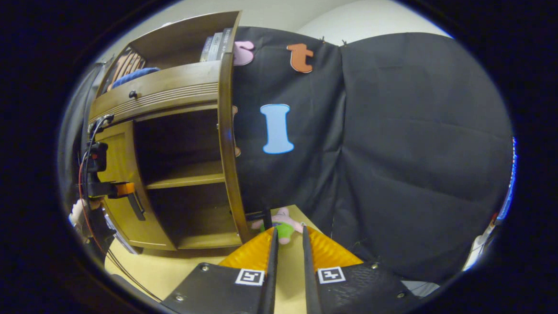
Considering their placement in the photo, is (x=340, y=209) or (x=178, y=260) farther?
(x=340, y=209)

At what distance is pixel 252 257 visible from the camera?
8.7 centimetres

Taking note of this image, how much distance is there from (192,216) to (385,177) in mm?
1009

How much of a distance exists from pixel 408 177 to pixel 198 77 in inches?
36.26

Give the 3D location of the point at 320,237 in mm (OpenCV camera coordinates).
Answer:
(35, 77, 110)

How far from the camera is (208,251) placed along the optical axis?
48.4 centimetres

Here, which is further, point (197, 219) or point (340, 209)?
point (340, 209)

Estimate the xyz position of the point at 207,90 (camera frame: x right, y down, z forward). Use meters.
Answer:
(-0.174, -0.184, 0.311)

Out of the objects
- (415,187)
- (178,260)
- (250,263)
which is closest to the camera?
(250,263)

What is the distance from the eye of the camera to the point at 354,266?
0.059m

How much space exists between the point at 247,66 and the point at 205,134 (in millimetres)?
527

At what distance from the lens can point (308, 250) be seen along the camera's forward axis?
0.091 meters

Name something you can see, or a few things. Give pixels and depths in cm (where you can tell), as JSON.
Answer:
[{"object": "small plush toy", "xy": [281, 226], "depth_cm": 54.0}, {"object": "table", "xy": [158, 272]}]

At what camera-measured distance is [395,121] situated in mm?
580

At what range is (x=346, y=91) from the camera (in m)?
0.810

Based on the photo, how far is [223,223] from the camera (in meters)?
0.577

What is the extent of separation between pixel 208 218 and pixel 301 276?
0.487 meters

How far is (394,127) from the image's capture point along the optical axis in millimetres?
591
